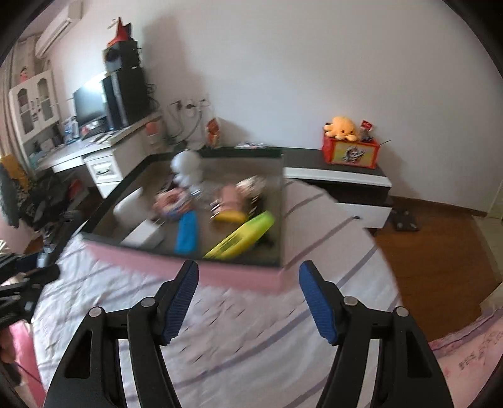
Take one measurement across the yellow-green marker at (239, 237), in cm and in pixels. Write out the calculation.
True size: about 2.5 cm
Opposite edges: (234, 231), (248, 248)
Size in pixels = sqrt((248 - 234)^2 + (248 - 231)^2) = 22 px
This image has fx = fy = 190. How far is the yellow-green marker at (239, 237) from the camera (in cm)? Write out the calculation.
Depth = focal length * true size / size in pixels = 190 * 2.5 / 22 = 21.6 cm
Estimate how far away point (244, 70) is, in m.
0.910
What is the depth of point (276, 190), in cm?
32.2
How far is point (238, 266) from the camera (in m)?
0.166
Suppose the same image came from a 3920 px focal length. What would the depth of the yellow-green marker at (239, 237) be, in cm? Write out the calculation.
Depth = focal length * true size / size in pixels = 3920 * 2.5 / 22 = 445.5 cm
